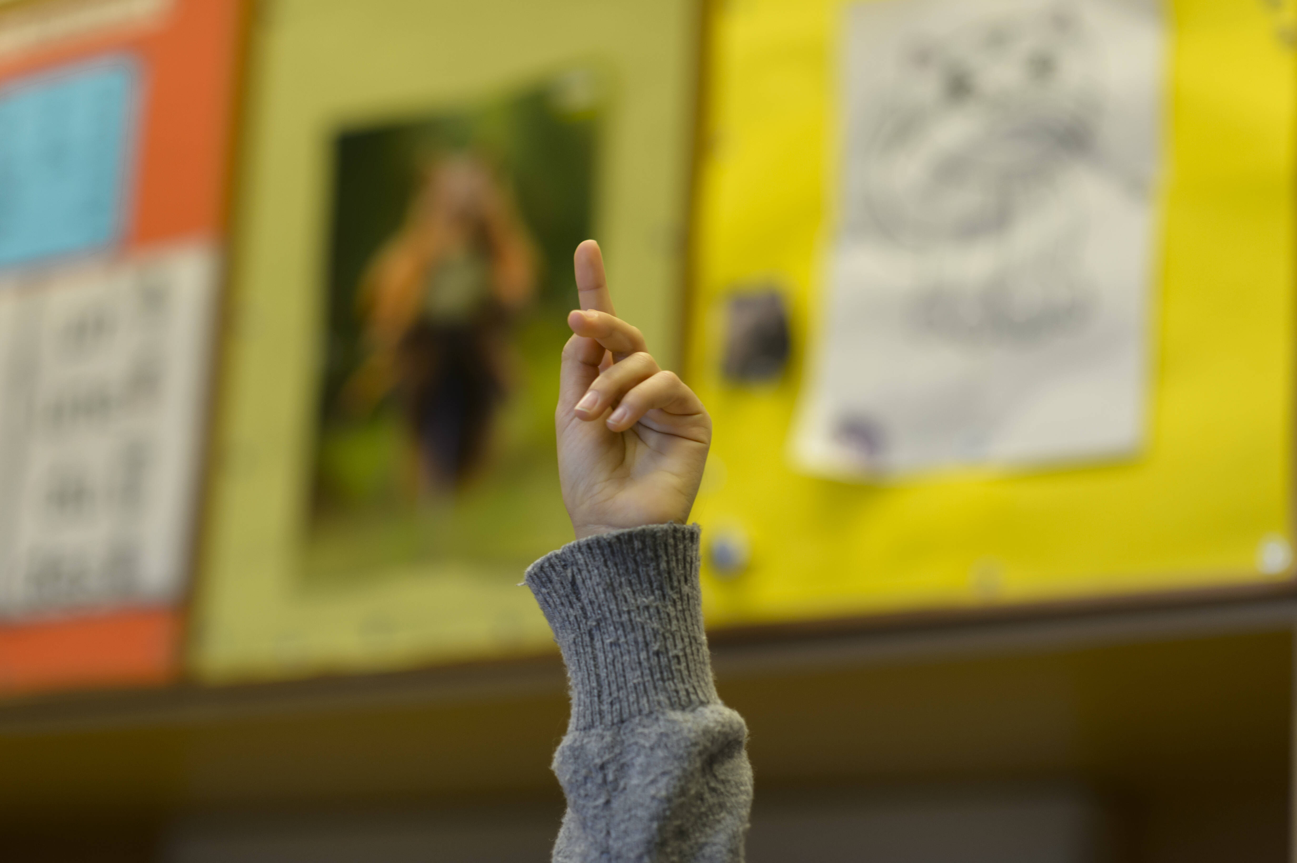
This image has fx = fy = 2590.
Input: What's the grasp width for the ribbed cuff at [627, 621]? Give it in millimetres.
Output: 85
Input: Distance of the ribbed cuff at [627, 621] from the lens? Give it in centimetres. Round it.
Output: 121
